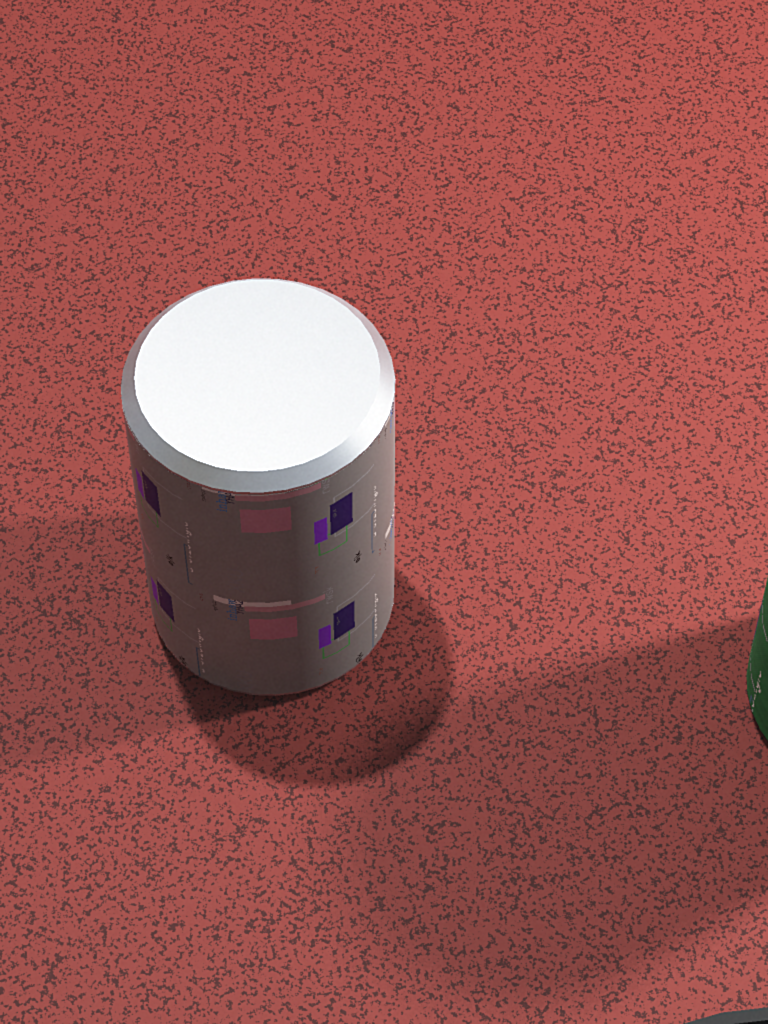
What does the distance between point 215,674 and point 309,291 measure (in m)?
0.121

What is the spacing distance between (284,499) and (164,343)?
58 millimetres

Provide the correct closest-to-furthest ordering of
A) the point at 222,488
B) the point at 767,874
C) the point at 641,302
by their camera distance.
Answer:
the point at 222,488
the point at 767,874
the point at 641,302

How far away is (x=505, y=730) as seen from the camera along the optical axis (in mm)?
714

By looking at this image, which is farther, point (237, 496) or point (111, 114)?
point (111, 114)

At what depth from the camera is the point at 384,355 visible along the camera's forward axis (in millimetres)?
657

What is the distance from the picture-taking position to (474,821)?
696 millimetres

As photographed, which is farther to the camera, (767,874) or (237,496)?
(767,874)

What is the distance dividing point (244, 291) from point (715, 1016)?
24.3cm

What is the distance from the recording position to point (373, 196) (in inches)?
32.99

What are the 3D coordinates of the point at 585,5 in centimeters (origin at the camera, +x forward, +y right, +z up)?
(89.3, 7.4, 18.7)

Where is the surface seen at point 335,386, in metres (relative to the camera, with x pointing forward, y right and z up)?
(0.649, -0.013, 0.034)

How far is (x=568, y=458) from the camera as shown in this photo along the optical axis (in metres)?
0.772

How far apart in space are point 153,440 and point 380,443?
0.061 metres

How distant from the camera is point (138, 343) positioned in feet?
2.165

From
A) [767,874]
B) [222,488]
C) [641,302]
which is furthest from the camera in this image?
[641,302]

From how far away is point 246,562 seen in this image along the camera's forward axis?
0.660 m

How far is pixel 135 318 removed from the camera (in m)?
0.806

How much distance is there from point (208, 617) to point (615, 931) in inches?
5.68

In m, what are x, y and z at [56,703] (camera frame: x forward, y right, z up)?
(0.719, -0.097, -0.057)

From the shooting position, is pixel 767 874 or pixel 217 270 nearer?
pixel 767 874

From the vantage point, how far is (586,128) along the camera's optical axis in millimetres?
857

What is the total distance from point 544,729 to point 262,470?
136mm
